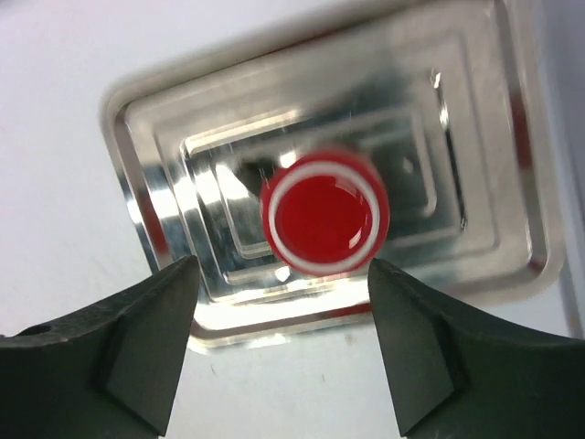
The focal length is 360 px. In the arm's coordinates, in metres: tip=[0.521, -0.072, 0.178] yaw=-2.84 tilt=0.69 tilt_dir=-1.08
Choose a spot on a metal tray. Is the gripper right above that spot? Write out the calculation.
Metal tray: at (427, 86)
Where the gripper would land: (304, 224)
Error right in the image ≈ 0.085 m
Error up in the image ≈ 0.095 m
Image right, in the arm's axes = (cos(yaw), sin(yaw)) = (cos(-2.84), sin(-2.84)) = (-0.955, -0.297)
Image up, in the arm's axes = (-sin(yaw), cos(yaw)) = (0.297, -0.955)
Move = error right × image right + error up × image up = 0.085 × (-0.955, -0.297) + 0.095 × (0.297, -0.955) = (-0.053, -0.116) m
Target = tip + move = (0.521, -0.072) + (-0.053, -0.116) = (0.468, -0.188) m
Distance to move = √((-0.053)² + (-0.116)²) = 0.128 m
Lined up (within 0.02 m)? 0.128 ≥ 0.02, so no
